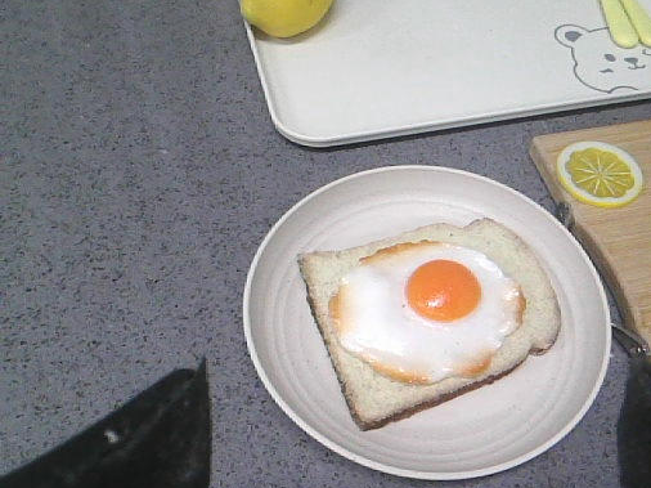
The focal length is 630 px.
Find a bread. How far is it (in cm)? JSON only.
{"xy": [378, 399], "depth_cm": 31.4}
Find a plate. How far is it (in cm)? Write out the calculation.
Location: (490, 429)
Edge pixels: (245, 323), (609, 323)
Size in pixels = 609 - 245 = 364 px
Physical size ~ 19.4 cm
Depth = focal length * physical size / size in pixels = 630 * 19.4 / 364 = 33.6 cm
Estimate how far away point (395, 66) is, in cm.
50.0
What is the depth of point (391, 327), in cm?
32.9
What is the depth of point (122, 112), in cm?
44.2
